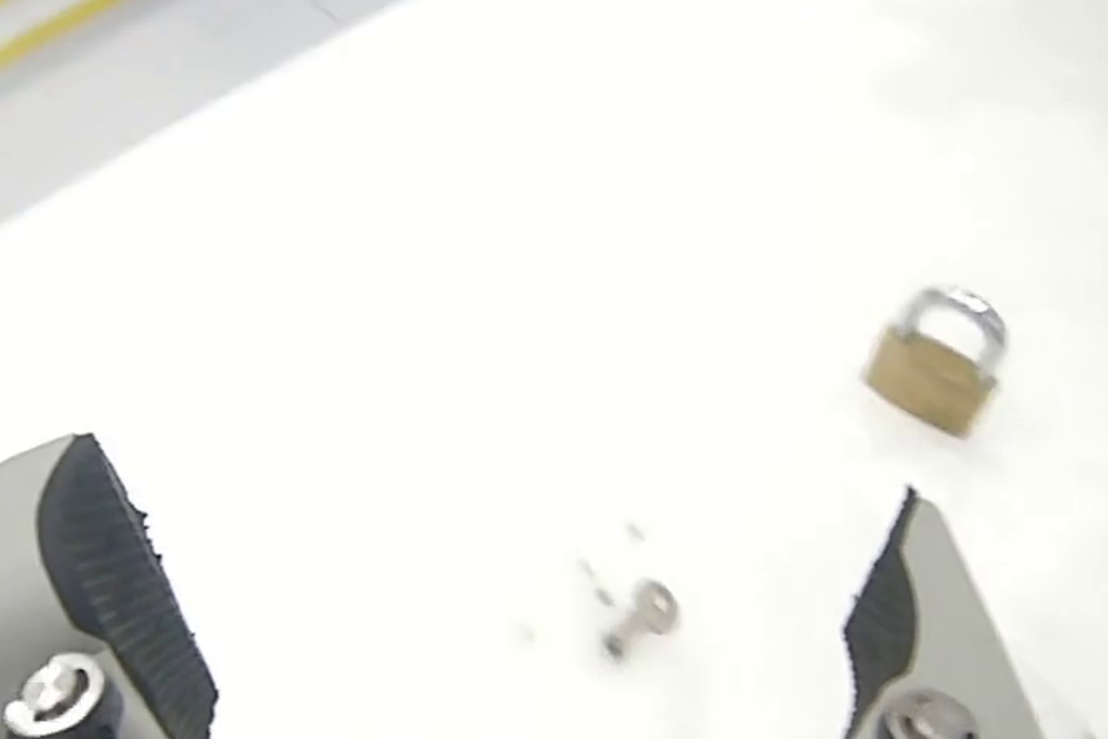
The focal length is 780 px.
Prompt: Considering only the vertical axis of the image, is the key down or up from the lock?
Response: down

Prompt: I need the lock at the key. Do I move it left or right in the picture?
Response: left

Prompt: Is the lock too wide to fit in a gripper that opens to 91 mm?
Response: no

